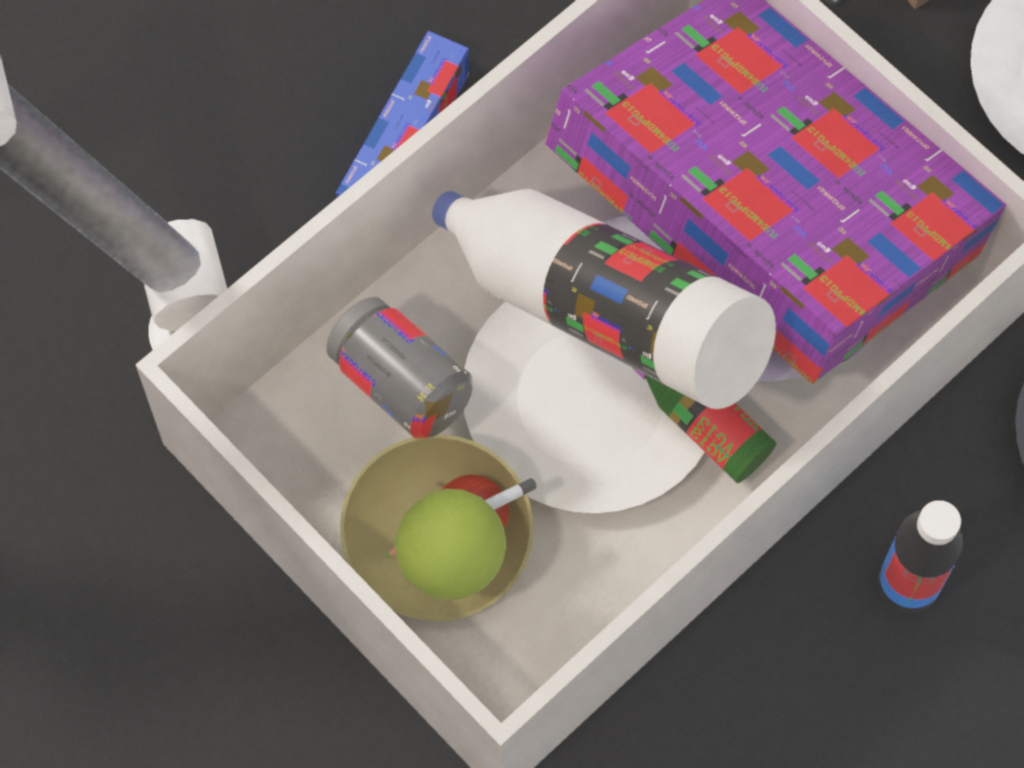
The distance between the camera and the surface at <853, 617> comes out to 2.01m.
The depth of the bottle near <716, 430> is 2.00m.
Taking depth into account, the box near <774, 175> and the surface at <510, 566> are 0.37m apart.
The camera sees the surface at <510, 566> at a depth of 2.00m.
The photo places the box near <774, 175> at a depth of 1.96m.
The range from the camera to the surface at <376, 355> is 1.93m.
